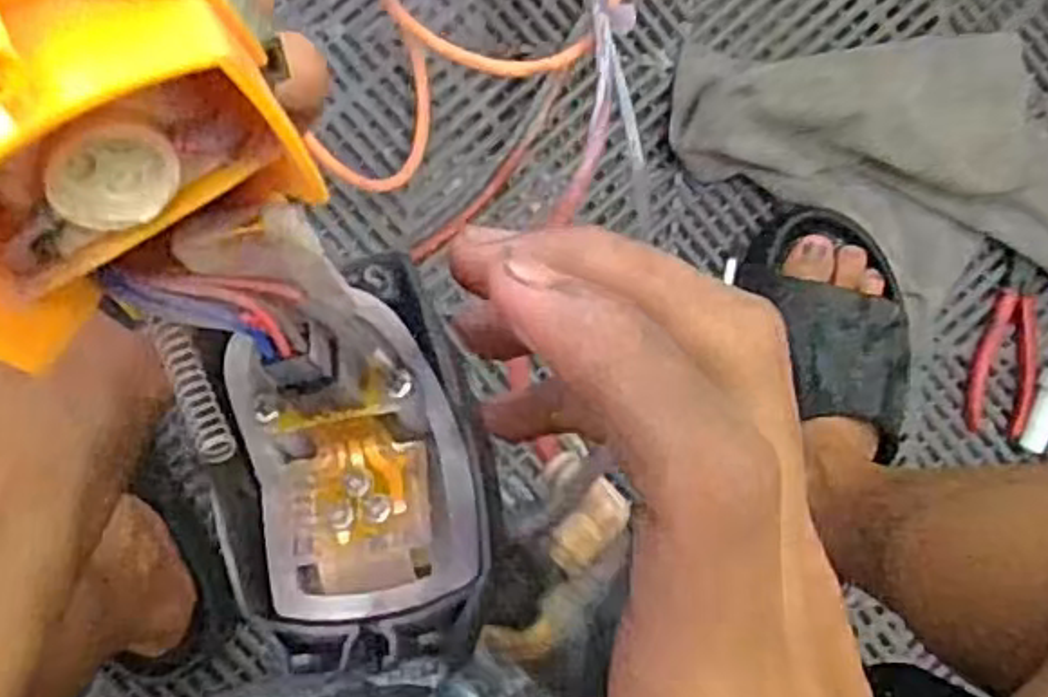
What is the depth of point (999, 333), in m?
0.787
